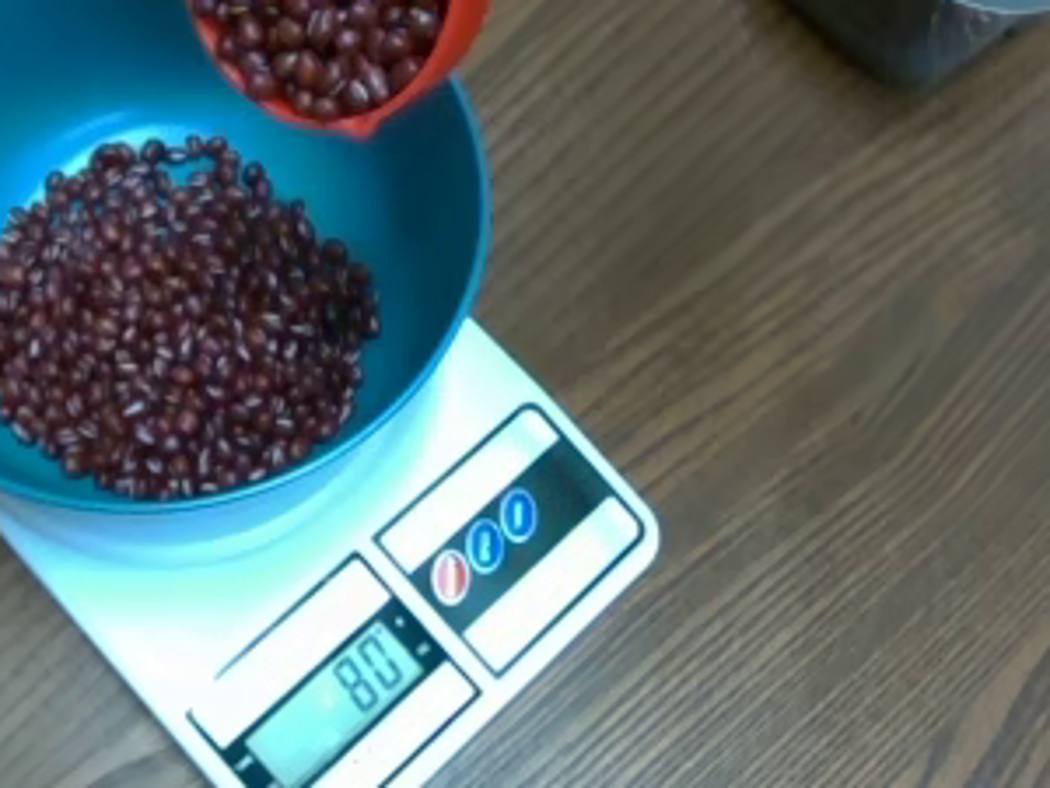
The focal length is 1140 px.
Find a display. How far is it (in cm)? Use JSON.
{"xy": [337, 702], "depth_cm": 32.5}
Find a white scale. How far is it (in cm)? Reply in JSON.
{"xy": [330, 614], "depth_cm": 33.0}
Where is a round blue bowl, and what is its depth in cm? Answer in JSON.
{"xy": [26, 64], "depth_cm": 32.3}
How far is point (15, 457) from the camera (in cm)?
30.6
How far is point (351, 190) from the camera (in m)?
0.343
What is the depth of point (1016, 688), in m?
0.364
